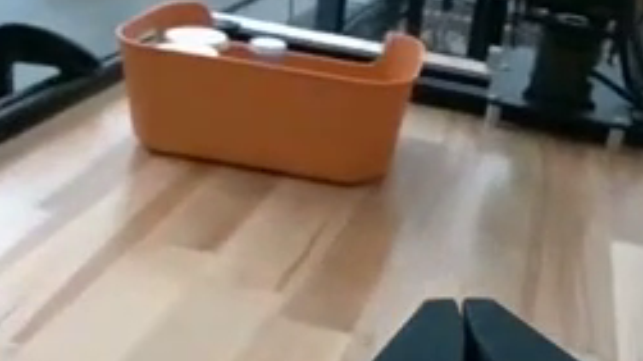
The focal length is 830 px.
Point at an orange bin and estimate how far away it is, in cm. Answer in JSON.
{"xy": [298, 113], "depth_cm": 53.3}
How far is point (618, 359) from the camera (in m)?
0.42
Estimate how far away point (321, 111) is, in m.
0.53
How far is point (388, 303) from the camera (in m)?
0.43
